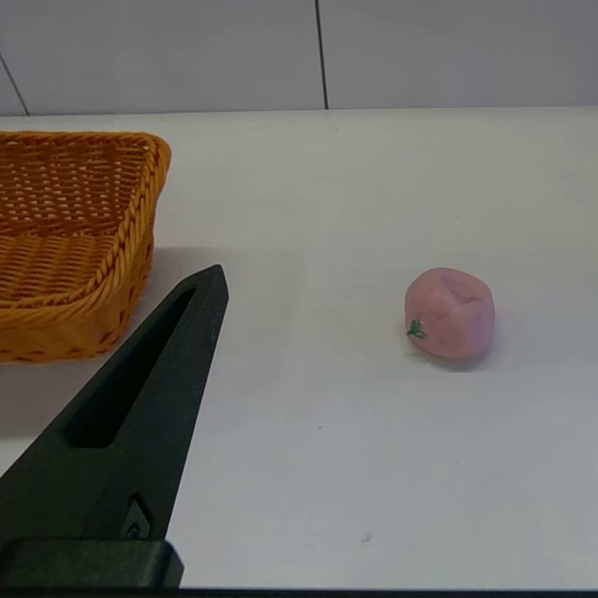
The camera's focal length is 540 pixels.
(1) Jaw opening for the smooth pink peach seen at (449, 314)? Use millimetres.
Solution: about 61 millimetres
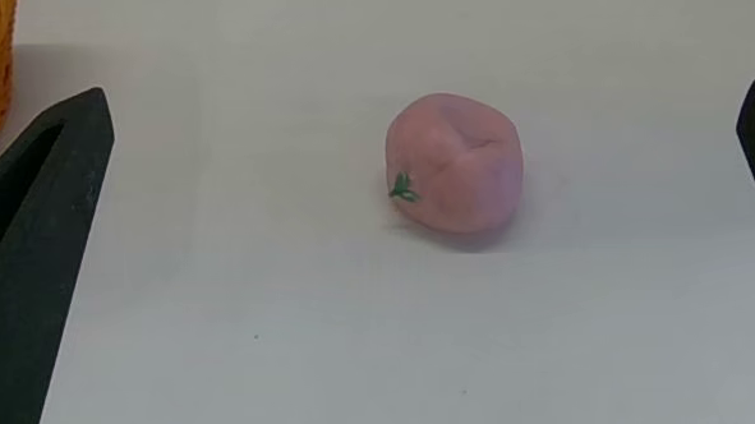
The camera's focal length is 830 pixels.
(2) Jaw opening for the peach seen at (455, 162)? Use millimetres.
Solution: about 60 millimetres
